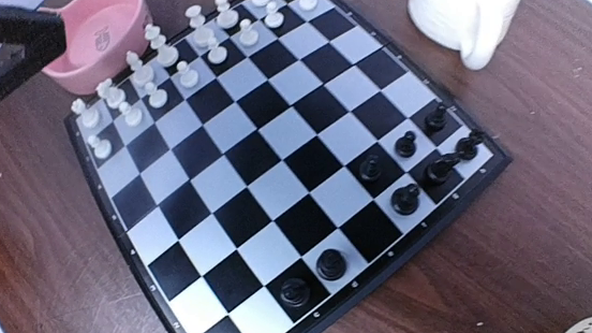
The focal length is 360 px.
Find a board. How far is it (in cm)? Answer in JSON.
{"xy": [224, 193], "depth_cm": 25.0}
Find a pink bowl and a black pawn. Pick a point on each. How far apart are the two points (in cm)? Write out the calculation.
Pink bowl: at (105, 20), depth ≈ 31.4 cm
Black pawn: at (331, 265), depth ≈ 23.0 cm
Difference across the image ≈ 34.3 cm
Depth difference = 31.4 - 23.0 = 8.4 cm
Distance = √(difference across the image² + depth difference²) = √(34.3² + 8.4²) = 35.3 cm
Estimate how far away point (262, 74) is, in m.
0.282
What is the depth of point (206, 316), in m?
0.223
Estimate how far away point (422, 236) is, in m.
0.243
